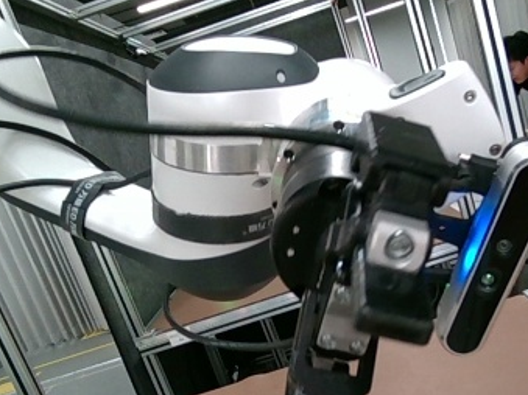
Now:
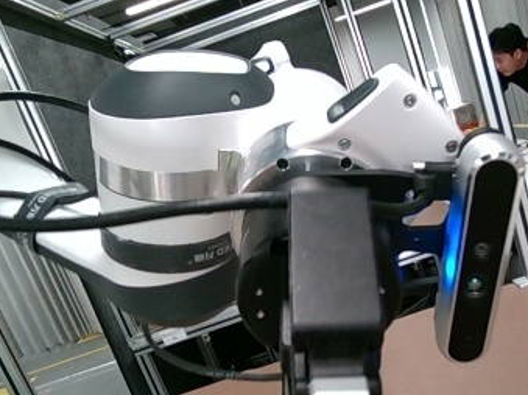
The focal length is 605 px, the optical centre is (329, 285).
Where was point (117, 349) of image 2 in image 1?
[123, 348]
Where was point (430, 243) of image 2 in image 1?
moved
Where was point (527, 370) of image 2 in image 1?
out of view
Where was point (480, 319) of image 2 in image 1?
moved
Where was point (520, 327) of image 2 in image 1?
out of view
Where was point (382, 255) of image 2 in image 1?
moved
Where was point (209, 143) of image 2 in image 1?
moved
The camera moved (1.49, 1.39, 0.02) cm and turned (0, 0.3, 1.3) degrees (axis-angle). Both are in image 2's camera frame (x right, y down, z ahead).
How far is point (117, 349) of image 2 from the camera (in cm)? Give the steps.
Match in image 1: (123, 348)
Lens distortion: small
Corrected for the turn = (123, 348) rotated by (0, -0.3, -1.3) degrees = (121, 353)
Disparity in x = 121 − 117 = 4 px, too small to triangulate
Depth ≈ 198.9 cm
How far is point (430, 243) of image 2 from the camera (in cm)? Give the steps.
Match in image 1: it moved, so can't triangulate
Depth ≈ 28.9 cm
